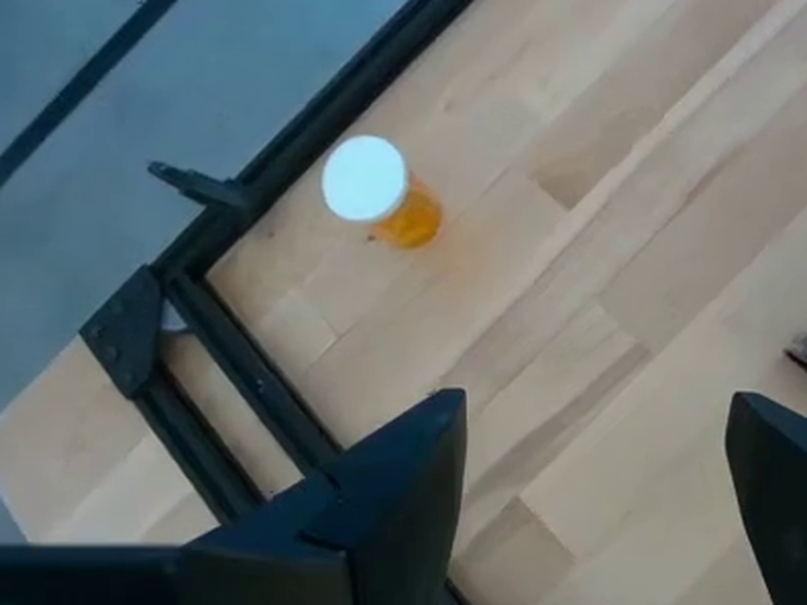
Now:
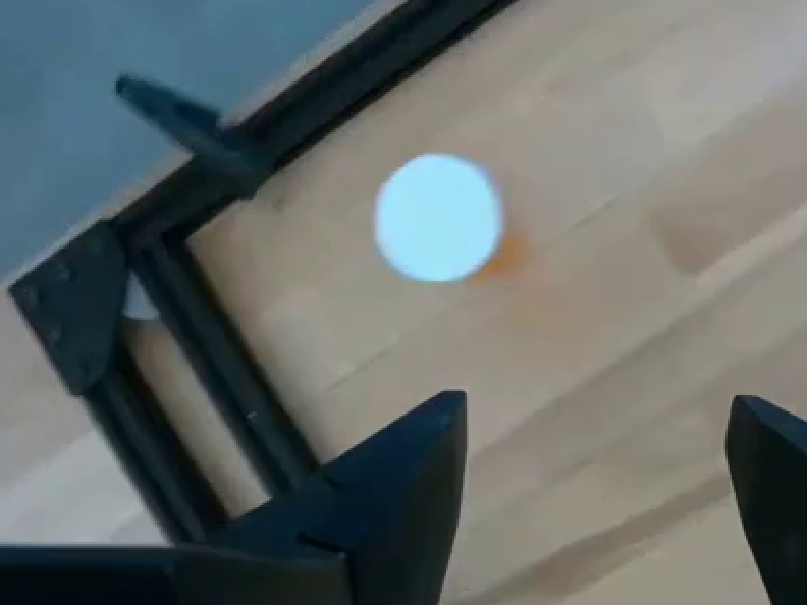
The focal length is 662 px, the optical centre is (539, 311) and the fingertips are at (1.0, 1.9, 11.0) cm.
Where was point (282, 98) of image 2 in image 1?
[260, 155]
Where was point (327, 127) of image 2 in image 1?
[297, 171]
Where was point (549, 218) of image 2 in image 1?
[462, 194]
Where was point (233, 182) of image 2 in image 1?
[234, 213]
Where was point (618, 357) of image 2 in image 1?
[530, 279]
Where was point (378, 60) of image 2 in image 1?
[324, 114]
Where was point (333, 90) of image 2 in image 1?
[295, 143]
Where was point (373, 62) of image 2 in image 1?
[322, 116]
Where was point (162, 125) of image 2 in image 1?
[181, 183]
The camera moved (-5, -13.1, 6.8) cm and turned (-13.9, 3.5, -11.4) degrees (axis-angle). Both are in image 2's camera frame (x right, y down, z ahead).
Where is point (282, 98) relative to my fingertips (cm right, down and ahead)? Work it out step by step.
Match in image 1: (260, 155)
Lens distortion: small
With the camera's turn undone = (260, 155) rotated by (13.9, -3.5, 11.4) degrees = (237, -102)
Shift in y = -102 - 98 = -200 px
Pixels from centre = -102 - 311 = -413 px
Depth = (focal length × move down - pixels from centre × move ahead) / shift = (662 × (-13.1) - (-413) × 6.8) / (-200) = (-8672.2 - (-2808.4)) / (-200) = -5863.8 / (-200) = 29.3 cm
Right of the camera = (x - centre x) × depth / focal length = (282 - 539) × 29.3 / 662 = -11.4 cm
Down from the camera = (y - centre y) × depth / focal length = (98 - 311) × 29.3 / 662 = -9.4 cm
From the fingertips = (right, down, depth) - fingertips = (-11.4, -9.4, 29.3) - (1.0, 1.9, 11.0) = (-12.4, -11.3, 18.3) cm
If I closed now, would that point be between the fingertips? no
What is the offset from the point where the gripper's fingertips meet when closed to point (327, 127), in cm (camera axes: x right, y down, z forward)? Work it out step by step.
Match in image 1: (297, 171)
Lens distortion: small
With the camera's turn undone = (297, 171) rotated by (13.9, -3.5, 11.4) degrees = (278, -72)
Shift in y = -72 - 127 = -199 px
Pixels from centre = -72 - 311 = -383 px
Depth = (focal length × move down - pixels from centre × move ahead) / shift = (662 × (-13.1) - (-383) × 6.8) / (-199) = (-8672.2 - (-2604.4)) / (-199) = -6067.8 / (-199) = 30.5 cm
Right of the camera = (x - centre x) × depth / focal length = (327 - 539) × 30.5 / 662 = -9.8 cm
Down from the camera = (y - centre y) × depth / focal length = (127 - 311) × 30.5 / 662 = -8.5 cm
From the fingertips = (right, down, depth) - fingertips = (-9.8, -8.5, 30.5) - (1.0, 1.9, 11.0) = (-10.8, -10.4, 19.5) cm
If I closed now, would that point be between the fingertips? no
